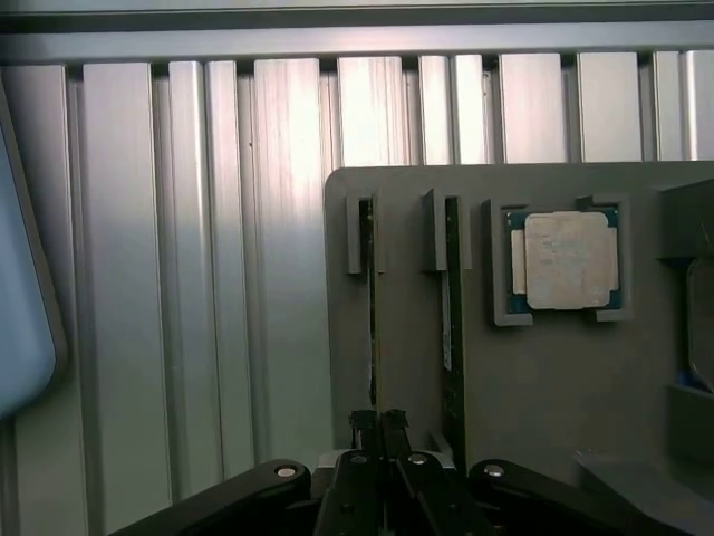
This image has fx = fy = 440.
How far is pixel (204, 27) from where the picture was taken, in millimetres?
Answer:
210 millimetres
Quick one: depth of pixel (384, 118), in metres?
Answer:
0.212 metres
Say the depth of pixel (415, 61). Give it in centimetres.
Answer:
21.6 centimetres
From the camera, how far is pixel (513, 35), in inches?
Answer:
8.5 inches
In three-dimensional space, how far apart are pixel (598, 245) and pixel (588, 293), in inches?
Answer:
0.9 inches
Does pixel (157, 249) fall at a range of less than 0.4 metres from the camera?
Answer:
Yes
